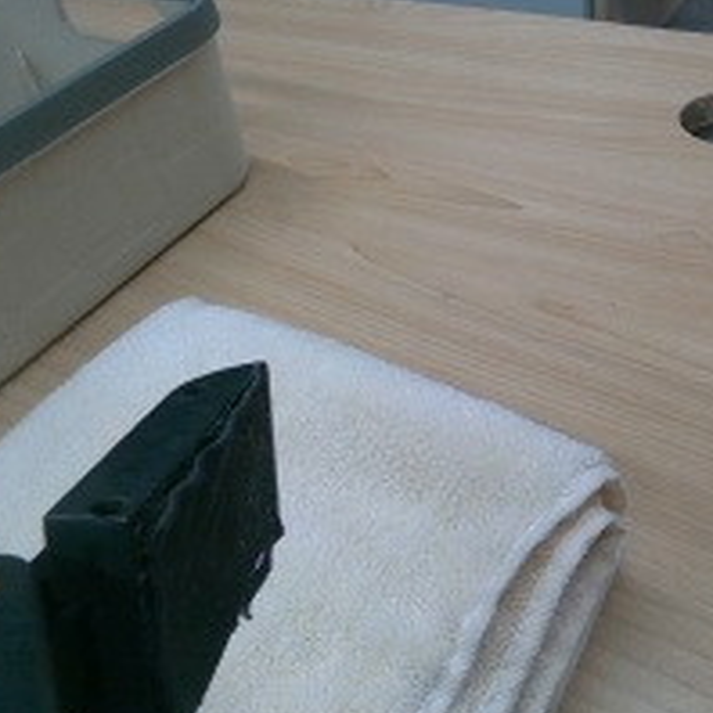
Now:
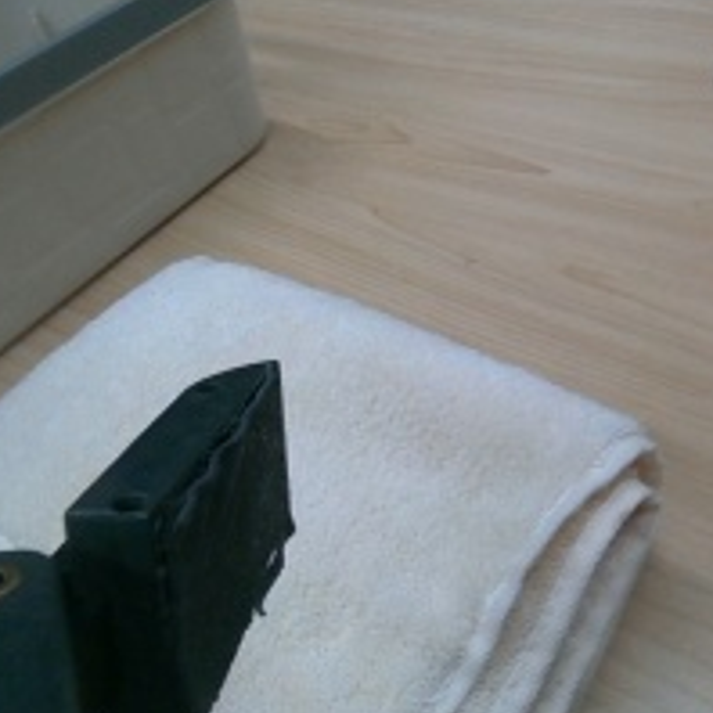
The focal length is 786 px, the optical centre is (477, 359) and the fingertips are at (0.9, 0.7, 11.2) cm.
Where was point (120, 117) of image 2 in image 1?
[110, 163]
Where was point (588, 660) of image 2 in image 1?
[560, 675]
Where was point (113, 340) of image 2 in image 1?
[110, 381]
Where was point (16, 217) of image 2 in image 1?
[10, 262]
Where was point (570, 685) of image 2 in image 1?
[544, 700]
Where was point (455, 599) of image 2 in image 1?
[435, 622]
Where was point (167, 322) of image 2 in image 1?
[160, 364]
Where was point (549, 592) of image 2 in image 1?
[522, 613]
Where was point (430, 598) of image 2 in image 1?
[412, 621]
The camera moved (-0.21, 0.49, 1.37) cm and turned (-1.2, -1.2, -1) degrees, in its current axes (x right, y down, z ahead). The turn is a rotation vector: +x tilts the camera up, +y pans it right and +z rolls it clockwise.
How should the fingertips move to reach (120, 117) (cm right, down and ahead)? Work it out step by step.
Match in image 1: (110, 163)
Lens distortion: small
With the camera's turn undone = (110, 163) rotated by (1.2, 1.2, 1) degrees = (131, 141)
Shift in y = 141 - 117 = 24 px
Pixels from centre = 141 - 359 = -218 px
Depth = (focal length * move down - pixels from centre * move ahead) / shift = (786 * 0.49 - (-218) * 1.37) / 24 = (385.14 - (-298.66)) / 24 = 683.8 / 24 = 28.5 cm
Right of the camera = (x - centre x) * depth / focal length = (120 - 477) * 28.5 / 786 = -12.9 cm
Down from the camera = (y - centre y) * depth / focal length = (117 - 359) * 28.5 / 786 = -8.8 cm
From the fingertips = (right, down, depth) - fingertips = (-12.9, -8.8, 28.5) - (0.9, 0.7, 11.2) = (-13.8, -9.5, 17.3) cm
Would closing now pinch that exact spot? no
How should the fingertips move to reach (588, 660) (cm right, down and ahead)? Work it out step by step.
Match in image 1: (560, 675)
Lens distortion: small, but there's too little parallax to triangulate reliably
Depth ≈ 16.0 cm
Right of the camera = (x - centre x) * depth / focal length = (588 - 477) * 16.0 / 786 = 2.3 cm
Down from the camera = (y - centre y) * depth / focal length = (660 - 359) * 16.0 / 786 = 6.1 cm
From the fingertips = (right, down, depth) - fingertips = (2.3, 6.1, 16.0) - (0.9, 0.7, 11.2) = (1.4, 5.4, 4.8) cm
Would closing now pinch that exact spot? no
